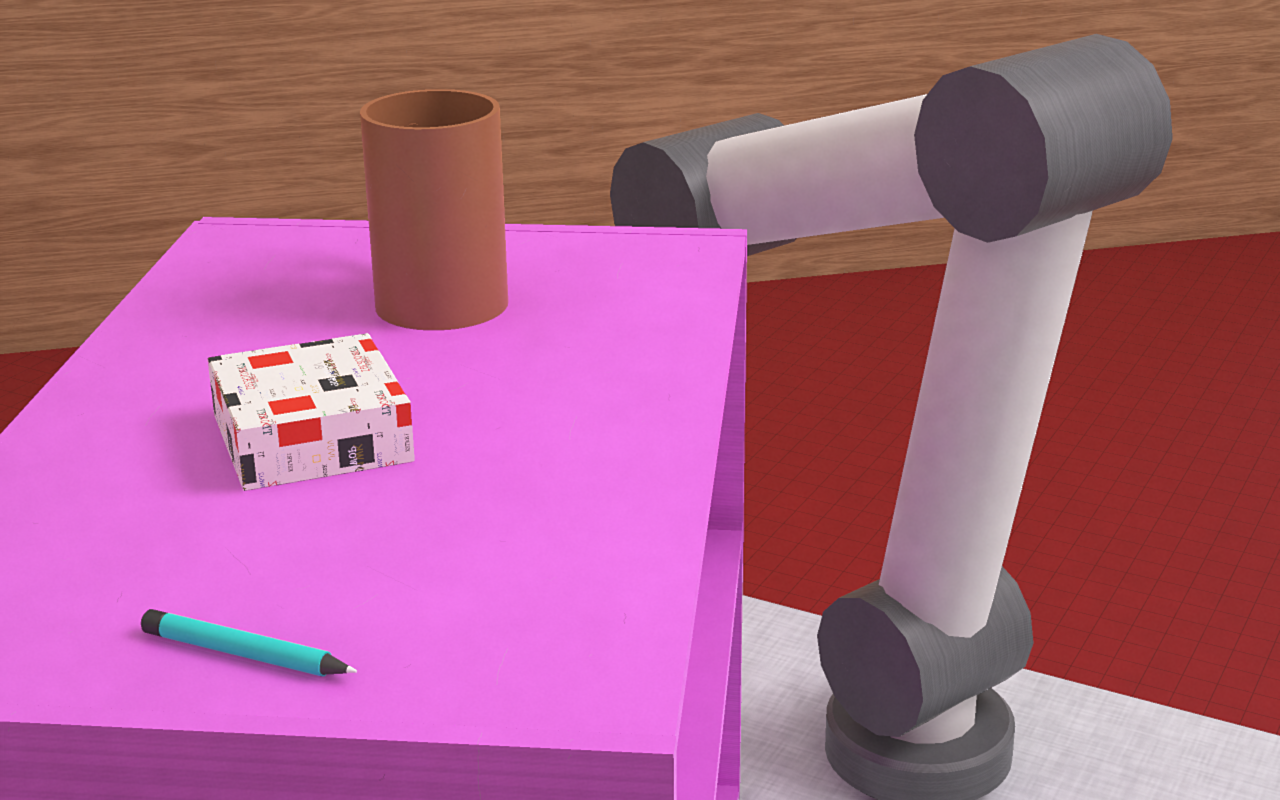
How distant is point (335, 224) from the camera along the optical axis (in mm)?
1096

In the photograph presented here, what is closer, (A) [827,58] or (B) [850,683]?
(B) [850,683]

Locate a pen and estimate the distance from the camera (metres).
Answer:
[243,643], 0.679 metres

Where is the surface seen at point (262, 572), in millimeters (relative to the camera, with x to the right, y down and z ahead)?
(-147, 67, 739)

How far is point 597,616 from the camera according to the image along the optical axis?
2.318 feet

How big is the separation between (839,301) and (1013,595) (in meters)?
2.94

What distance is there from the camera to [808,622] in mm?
1436

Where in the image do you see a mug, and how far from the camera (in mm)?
[435, 208], 926 mm

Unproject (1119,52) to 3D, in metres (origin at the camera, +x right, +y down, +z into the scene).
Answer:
(0.262, -0.190, 1.037)

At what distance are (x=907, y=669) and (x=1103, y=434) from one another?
246.0cm

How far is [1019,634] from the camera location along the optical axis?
4.032 ft

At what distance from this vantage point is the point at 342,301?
0.99 m

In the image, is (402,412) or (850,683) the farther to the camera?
(850,683)

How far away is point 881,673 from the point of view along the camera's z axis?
47.48 inches

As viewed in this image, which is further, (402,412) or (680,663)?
(402,412)

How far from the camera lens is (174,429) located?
85.5 cm

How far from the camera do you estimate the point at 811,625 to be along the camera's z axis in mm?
1432

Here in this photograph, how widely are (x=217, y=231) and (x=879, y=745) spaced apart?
1.745ft

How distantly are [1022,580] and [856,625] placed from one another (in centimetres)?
192.0
